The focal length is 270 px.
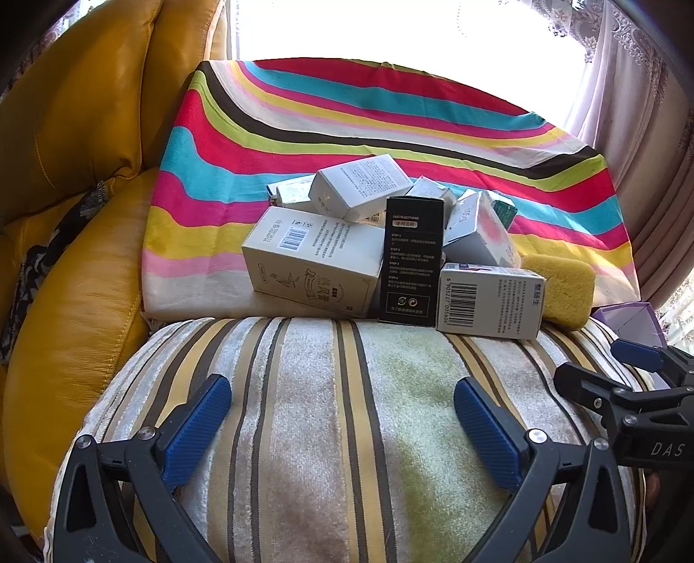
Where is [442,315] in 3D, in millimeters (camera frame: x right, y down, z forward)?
(60, 10, 153)

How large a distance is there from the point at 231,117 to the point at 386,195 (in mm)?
310

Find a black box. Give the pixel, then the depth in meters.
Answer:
(412, 260), 0.163 meters

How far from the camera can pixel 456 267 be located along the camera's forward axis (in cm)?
15.0

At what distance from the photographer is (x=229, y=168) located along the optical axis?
30.1 cm

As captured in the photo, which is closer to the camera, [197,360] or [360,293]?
[197,360]

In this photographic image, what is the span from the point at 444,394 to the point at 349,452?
0.166 ft

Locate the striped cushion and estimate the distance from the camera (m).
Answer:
[347,412], 0.097 m

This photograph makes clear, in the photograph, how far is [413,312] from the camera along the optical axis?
0.551ft

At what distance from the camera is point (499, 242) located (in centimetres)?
19.0

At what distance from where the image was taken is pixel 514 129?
0.52 metres

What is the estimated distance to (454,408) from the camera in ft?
0.33

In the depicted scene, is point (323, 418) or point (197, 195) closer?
point (323, 418)

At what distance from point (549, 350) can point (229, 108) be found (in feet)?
1.60

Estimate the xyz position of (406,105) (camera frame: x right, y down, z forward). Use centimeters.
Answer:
(15.3, -46.8, 50.6)

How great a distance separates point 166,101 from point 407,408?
0.46 meters

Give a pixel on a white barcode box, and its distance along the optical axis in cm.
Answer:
[490,301], 13.9 cm

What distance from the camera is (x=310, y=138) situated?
39.2 cm

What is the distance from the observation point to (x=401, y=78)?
470 millimetres

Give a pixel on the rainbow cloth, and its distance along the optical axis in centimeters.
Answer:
[347,130], 43.8 centimeters

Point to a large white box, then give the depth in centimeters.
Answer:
[312, 260], 16.7 centimeters

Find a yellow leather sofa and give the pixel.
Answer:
(78, 173)

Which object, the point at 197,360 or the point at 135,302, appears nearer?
the point at 197,360
